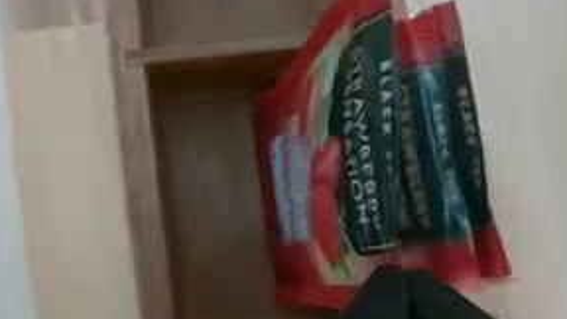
Where along the depth axis is point column 87, row 148, counting from the camera, in mm?
211 millimetres
camera to the red tea sachet near column 343, row 186 distance pls
Measure in mm.
146 millimetres
Checking: how far is point column 308, row 50 from my camera right now, in mm?
163 millimetres
